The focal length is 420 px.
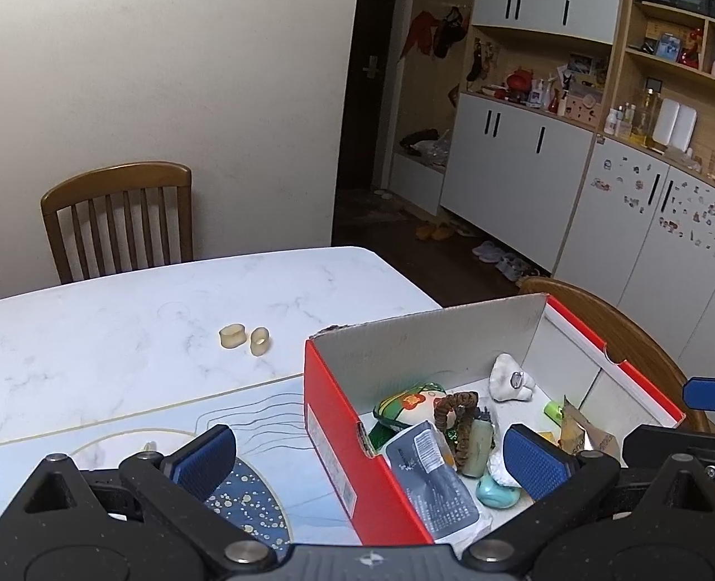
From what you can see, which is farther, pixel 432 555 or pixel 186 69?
pixel 186 69

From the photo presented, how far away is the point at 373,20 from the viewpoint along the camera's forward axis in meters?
2.63

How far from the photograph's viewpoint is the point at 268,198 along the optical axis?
4.438 feet

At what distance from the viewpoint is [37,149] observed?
88.0 centimetres

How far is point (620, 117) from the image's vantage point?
1.58 m

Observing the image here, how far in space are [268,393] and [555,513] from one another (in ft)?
1.24

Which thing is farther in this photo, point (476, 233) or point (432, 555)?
point (476, 233)

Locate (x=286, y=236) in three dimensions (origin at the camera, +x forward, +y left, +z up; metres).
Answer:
(1.457, 0.251, 0.192)

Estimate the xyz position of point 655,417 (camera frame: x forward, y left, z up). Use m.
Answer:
(0.308, -0.281, -0.113)

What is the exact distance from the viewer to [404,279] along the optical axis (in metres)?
0.65

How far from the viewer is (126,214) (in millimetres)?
1082

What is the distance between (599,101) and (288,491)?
224.7cm

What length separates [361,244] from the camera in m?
2.53

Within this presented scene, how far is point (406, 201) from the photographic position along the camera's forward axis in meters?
3.09

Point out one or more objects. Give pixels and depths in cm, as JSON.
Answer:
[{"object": "white worktop", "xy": [95, 336], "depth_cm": 45.3}, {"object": "blue packet", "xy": [436, 484], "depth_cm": 27.9}, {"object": "brown scrunchie", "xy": [459, 409], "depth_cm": 35.7}, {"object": "blue mat", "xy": [30, 451], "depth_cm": 29.4}, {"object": "red box", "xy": [335, 431], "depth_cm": 29.4}]

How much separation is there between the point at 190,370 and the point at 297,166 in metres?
1.05

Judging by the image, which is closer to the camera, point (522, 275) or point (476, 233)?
point (522, 275)

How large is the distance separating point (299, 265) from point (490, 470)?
1.424 ft
